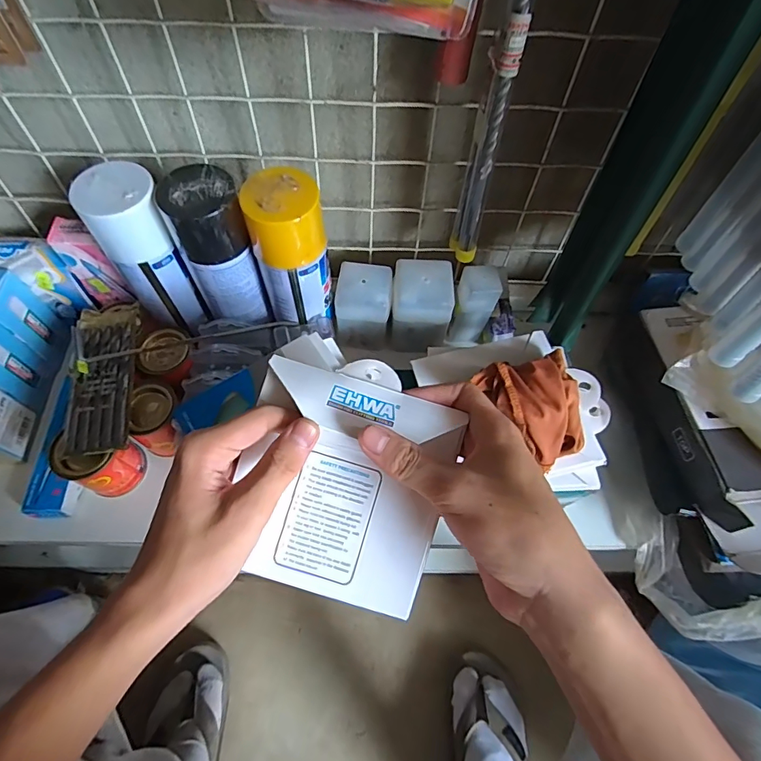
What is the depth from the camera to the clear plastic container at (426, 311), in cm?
49.3
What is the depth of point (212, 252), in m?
0.39
